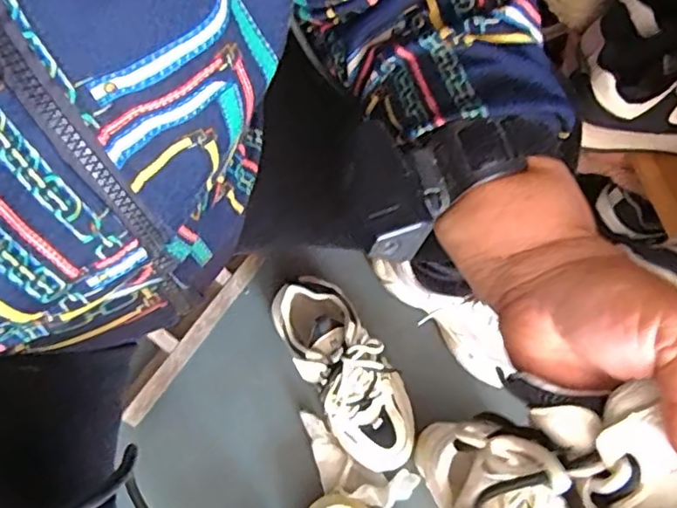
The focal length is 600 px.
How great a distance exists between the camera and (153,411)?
2.345ft

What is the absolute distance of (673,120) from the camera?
583 millimetres

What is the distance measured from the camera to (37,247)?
0.705 ft

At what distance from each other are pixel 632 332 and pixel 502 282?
0.06 metres

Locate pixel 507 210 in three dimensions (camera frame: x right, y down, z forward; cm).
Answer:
(7.7, -2.0, 27.2)

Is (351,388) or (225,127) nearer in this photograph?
(225,127)

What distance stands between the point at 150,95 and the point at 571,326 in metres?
0.19

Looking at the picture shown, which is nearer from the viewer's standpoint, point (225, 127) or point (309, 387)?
point (225, 127)

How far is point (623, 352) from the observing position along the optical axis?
246 mm

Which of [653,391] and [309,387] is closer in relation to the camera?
[653,391]

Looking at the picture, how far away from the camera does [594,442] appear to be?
0.850 feet

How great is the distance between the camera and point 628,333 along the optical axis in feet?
0.79

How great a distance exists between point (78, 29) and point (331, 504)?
0.62 m

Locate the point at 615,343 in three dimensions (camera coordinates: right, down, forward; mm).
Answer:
(113, 37, 246)

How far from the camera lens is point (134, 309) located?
1.166ft

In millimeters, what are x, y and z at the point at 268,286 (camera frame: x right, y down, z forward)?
(-96, 45, 820)

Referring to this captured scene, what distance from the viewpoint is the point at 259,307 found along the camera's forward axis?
0.81m

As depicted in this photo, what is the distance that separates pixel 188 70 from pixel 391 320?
645 millimetres

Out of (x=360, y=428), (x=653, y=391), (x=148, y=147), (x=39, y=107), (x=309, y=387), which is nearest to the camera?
(x=39, y=107)

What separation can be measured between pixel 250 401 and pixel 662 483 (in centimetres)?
56.6

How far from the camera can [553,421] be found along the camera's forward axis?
26.7 centimetres

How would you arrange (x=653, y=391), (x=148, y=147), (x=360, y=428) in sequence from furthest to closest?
(x=360, y=428) > (x=653, y=391) > (x=148, y=147)

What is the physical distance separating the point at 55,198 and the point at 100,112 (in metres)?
0.04
